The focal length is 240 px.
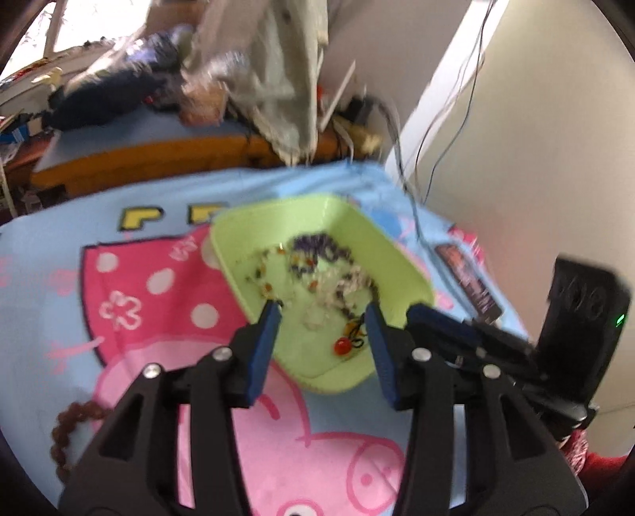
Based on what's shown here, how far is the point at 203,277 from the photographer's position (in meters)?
0.205

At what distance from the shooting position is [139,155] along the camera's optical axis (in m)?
0.256

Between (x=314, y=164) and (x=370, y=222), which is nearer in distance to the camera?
(x=370, y=222)

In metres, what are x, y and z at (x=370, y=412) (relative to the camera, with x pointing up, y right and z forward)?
(-0.136, 0.041, 0.171)

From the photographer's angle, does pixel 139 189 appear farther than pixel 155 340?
Yes

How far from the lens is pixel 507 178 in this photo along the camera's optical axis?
0.415m

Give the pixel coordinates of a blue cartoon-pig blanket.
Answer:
(59, 286)

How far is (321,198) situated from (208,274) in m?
0.144

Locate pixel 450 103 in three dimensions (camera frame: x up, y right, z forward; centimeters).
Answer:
(35.5, 30.9, 45.0)

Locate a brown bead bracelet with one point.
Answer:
[71,420]

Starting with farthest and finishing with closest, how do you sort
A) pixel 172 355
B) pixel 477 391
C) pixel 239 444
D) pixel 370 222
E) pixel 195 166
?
pixel 195 166, pixel 370 222, pixel 172 355, pixel 239 444, pixel 477 391

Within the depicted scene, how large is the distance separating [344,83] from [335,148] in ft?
0.458

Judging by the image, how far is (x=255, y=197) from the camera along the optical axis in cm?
31.4

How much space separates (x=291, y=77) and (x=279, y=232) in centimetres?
25.4

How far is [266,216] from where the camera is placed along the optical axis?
0.748ft

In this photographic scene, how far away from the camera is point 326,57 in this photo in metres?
0.558

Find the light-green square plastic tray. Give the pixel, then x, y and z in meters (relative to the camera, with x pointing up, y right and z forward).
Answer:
(401, 270), at (-0.021, 0.084, 0.249)

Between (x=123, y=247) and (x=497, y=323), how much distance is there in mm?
510

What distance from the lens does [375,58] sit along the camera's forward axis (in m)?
0.446

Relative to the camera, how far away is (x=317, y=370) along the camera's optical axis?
0.604 ft
